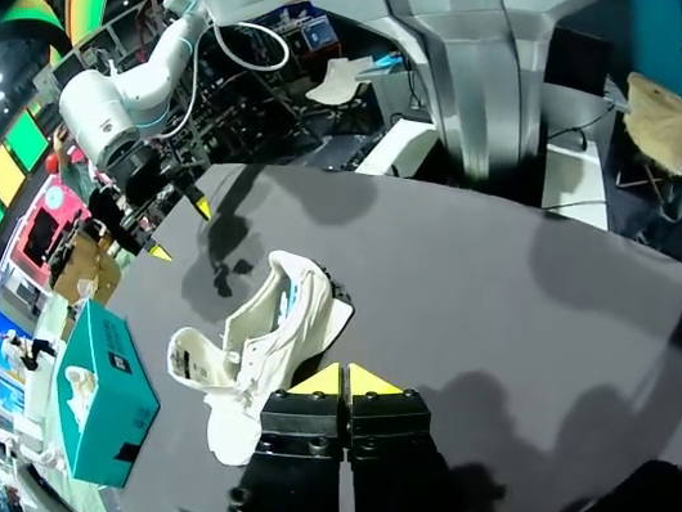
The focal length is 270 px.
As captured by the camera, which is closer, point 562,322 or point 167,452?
point 562,322

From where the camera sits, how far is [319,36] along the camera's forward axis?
137.23 inches

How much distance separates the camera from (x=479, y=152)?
0.62 meters

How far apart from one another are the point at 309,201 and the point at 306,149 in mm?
1978

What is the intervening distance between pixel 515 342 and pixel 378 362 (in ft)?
0.54

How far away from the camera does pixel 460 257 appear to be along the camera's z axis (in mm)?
345

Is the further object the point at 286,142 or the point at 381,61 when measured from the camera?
the point at 286,142

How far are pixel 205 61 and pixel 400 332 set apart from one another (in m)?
2.34

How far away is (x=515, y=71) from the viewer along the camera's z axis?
42.1 cm

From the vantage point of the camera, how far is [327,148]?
2.20m

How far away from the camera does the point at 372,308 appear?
0.35m

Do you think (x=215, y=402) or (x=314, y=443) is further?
(x=215, y=402)

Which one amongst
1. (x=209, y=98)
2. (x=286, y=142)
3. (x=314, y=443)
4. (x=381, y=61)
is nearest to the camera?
(x=314, y=443)

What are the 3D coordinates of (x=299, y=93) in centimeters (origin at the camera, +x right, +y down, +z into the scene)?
(-54.8, -203.8, 295.7)

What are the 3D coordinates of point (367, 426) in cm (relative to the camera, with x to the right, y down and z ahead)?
(0.8, 5.3, 7.3)

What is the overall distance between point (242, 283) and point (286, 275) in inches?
7.40

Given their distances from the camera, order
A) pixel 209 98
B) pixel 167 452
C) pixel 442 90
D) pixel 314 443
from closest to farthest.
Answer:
pixel 314 443 → pixel 167 452 → pixel 442 90 → pixel 209 98

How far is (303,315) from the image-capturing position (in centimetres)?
29.0

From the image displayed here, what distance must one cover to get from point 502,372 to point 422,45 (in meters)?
0.70

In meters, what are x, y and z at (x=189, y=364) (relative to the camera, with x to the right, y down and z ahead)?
(-0.153, 0.107, 0.228)

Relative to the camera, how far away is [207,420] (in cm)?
33.5

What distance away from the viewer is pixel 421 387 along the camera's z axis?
0.27 metres

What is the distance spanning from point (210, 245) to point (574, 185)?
3.298ft
